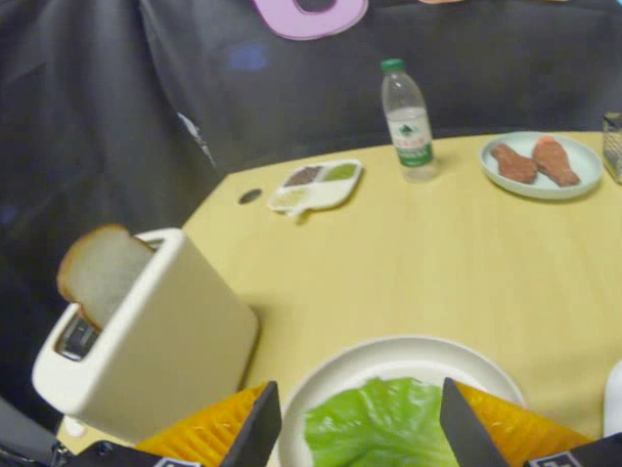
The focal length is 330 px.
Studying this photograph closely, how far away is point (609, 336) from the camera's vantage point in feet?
0.69

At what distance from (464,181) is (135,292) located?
1.665 feet

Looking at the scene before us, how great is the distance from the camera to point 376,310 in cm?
35.0

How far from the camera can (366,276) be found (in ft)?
1.31

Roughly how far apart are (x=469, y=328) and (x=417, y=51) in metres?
0.71

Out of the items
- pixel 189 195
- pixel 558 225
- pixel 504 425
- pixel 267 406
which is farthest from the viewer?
pixel 189 195

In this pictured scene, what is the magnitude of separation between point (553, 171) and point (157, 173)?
948mm

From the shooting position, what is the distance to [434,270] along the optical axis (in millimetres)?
371

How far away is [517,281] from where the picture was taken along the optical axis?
315 millimetres

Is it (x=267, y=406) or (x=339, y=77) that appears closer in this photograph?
(x=267, y=406)

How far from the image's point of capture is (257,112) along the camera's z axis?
0.88m

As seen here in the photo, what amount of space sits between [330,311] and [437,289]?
0.12 m

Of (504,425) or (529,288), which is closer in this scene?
(504,425)

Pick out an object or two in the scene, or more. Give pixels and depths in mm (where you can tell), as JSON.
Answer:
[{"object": "water bottle", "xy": [407, 124]}, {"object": "round white plate", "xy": [358, 368], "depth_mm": 278}, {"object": "light wooden table", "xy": [460, 278], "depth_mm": 348}, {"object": "pale plate", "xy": [540, 168], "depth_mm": 458}, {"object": "toaster", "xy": [153, 344], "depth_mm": 240}, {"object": "leafy greens", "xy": [379, 439], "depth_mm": 202}]

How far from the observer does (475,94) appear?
2.198 feet

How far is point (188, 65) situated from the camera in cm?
81.9

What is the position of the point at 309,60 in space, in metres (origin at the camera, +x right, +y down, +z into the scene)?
(-0.024, -0.506, 0.755)

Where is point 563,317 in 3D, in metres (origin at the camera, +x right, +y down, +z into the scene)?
(0.247, 0.093, 0.254)
